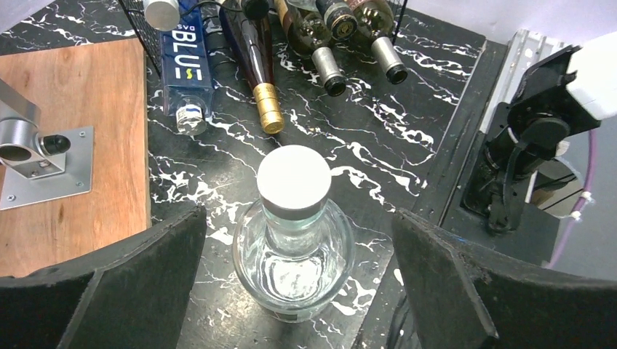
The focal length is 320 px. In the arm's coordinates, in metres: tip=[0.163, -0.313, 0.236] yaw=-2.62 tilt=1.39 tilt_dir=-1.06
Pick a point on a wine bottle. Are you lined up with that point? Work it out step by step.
Wine bottle: at (247, 33)
Where the gripper would land if lowered straight down: (297, 214)
Error right in the picture ≈ -0.070 m
Error up in the picture ≈ 0.336 m
Picture right, in the arm's axes = (cos(yaw), sin(yaw)) = (cos(-2.62), sin(-2.62)) = (-0.867, -0.498)
Picture up, in the arm's axes = (-sin(yaw), cos(yaw)) = (0.498, -0.867)
Move = error right × picture right + error up × picture up = -0.070 × (-0.867, -0.498) + 0.336 × (0.498, -0.867) = (0.228, -0.256) m
New position = tip + move = (0.163, -0.313) + (0.228, -0.256) = (0.391, -0.569) m
Length of the move = √(0.228² + (-0.256)²) = 0.343 m
Lined up (within 0.02 m)? 0.343 ≥ 0.02, so no
